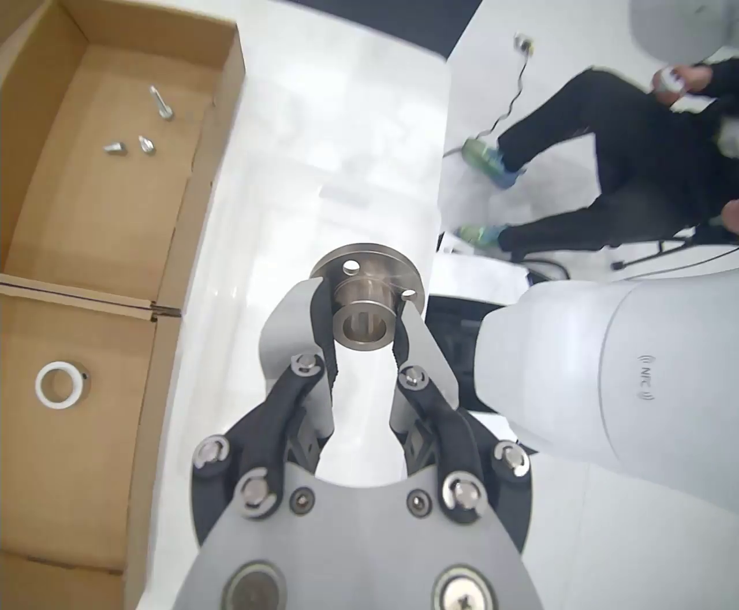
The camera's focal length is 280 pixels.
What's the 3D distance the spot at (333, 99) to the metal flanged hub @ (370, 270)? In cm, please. The real-world distance between the spot at (333, 99) and the metal flanged hub @ (370, 270) is approximately 36.7 centimetres.
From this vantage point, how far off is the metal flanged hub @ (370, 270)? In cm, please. From the lens, the metal flanged hub @ (370, 270) is about 12.1 centimetres away.
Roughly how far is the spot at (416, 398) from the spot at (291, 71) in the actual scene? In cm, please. The spot at (416, 398) and the spot at (291, 71) sit about 45.5 centimetres from each other.
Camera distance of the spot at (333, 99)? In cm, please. Seen from the camera, the spot at (333, 99) lies at a depth of 36.7 centimetres.
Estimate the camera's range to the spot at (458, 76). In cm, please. The spot at (458, 76) sits 128.4 centimetres from the camera.
